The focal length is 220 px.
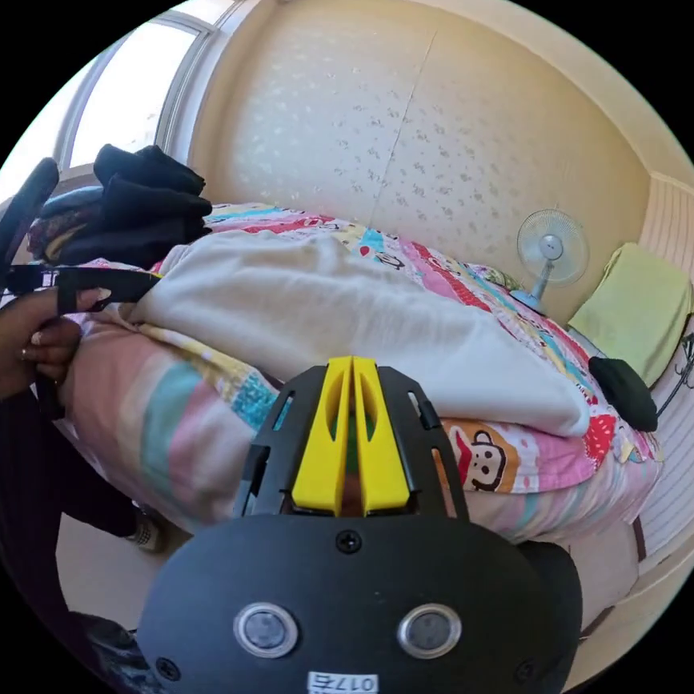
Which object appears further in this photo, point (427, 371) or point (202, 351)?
point (427, 371)

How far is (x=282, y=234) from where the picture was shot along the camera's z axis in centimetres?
62.3

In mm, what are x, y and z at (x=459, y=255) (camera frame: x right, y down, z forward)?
(829, -691, 1490)

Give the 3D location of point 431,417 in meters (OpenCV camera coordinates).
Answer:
(0.033, 0.027, 0.081)

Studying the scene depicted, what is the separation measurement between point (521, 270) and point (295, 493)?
2077mm

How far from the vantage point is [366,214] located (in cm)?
143.1

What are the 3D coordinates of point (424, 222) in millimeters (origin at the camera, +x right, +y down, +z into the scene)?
(536, -883, 1407)

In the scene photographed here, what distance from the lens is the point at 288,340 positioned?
17.2 cm

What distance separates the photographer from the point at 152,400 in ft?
0.37

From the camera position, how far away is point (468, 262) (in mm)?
1499

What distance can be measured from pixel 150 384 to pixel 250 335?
0.08 meters

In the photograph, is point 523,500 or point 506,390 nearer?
point 523,500

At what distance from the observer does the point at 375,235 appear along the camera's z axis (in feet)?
3.98

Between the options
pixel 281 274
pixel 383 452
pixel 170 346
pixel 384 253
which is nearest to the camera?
pixel 383 452

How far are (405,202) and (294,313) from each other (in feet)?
5.17

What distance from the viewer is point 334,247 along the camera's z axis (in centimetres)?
34.3

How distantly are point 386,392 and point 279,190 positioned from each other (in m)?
1.78

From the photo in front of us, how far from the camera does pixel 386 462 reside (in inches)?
2.59

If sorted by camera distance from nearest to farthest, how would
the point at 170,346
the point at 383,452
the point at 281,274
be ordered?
the point at 383,452 → the point at 170,346 → the point at 281,274

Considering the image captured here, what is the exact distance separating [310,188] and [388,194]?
0.53 m

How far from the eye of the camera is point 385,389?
3.81 inches

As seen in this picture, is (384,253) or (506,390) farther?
(384,253)

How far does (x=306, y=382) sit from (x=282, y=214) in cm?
132.3
